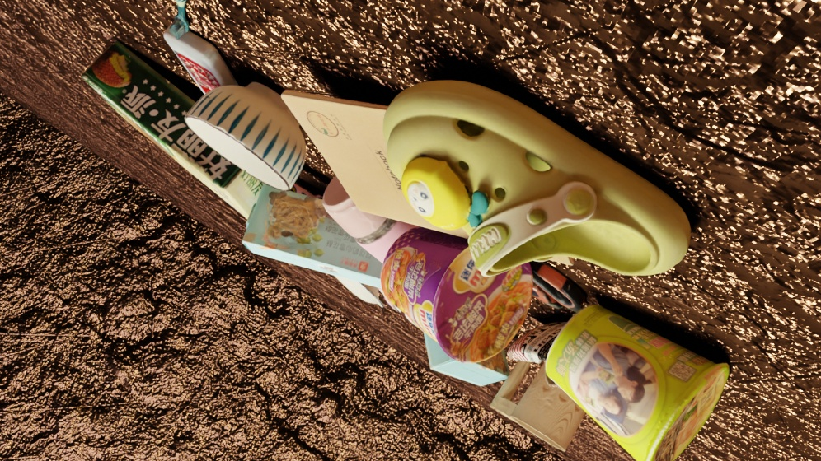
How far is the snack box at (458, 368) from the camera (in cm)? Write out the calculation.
Edges: (427, 354), (508, 373)
Physical span ≈ 11.4 cm
Apparent span = √((508 - 427)² + (373 - 354)²) = 83 px
Focal length ≈ 760 px
Depth = focal length × physical span / apparent span = 760 × 11.4 / 83 = 104.4 cm
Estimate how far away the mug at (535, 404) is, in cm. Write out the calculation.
Edges: (505, 380), (579, 426)
Physical span ≈ 11.7 cm
Apparent span = √((579 - 505)² + (426 - 380)²) = 87 px
Depth = focal length × physical span / apparent span = 760 × 11.7 / 87 = 102.2 cm
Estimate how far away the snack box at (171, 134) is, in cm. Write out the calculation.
Edges: (96, 60), (258, 193)
Physical span ≈ 25.3 cm
Apparent span = √((258 - 96)² + (193 - 60)²) = 210 px
Depth = focal length × physical span / apparent span = 760 × 25.3 / 210 = 91.6 cm
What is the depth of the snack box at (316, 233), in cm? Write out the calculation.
Edges: (245, 226), (382, 264)
Physical span ≈ 16.5 cm
Apparent span = √((382 - 245)² + (264 - 226)²) = 142 px
Depth = focal length × physical span / apparent span = 760 × 16.5 / 142 = 88.3 cm
